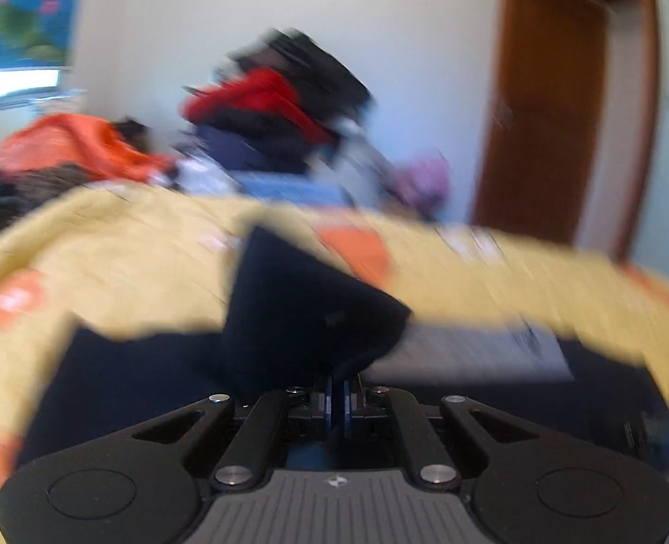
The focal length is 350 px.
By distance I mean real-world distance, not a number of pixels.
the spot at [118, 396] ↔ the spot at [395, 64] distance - 2.23 meters.
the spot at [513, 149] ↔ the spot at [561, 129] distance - 0.43 meters.
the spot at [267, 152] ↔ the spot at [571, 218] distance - 2.13 meters.
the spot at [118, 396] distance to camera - 0.17 meters.
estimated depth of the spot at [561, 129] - 1.85 meters.
